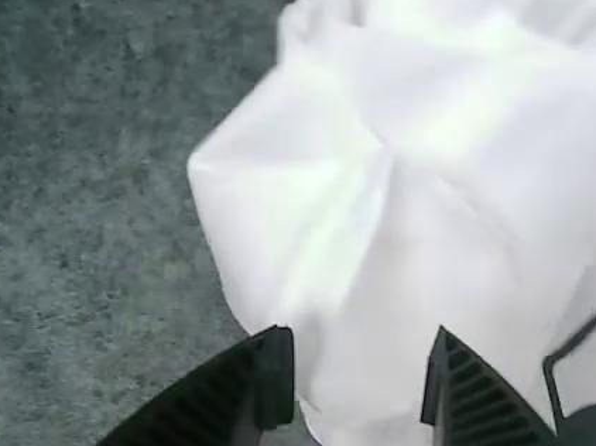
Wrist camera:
What's the distance from my viewpoint to pixel column 185, row 391?
A: 11 centimeters B: 18 centimeters
Answer:
A
How far does the camera sit from pixel column 568, row 333?
A: 55 centimeters B: 11 centimeters C: 32 centimeters D: 19 centimeters
Answer:
D
Depth to pixel column 483, row 381, please.
A: 11 centimeters B: 6 centimeters
Answer:
A
What's the z-distance of pixel column 100, row 78 from the camera?
A: 18 centimeters B: 10 centimeters
Answer:
A
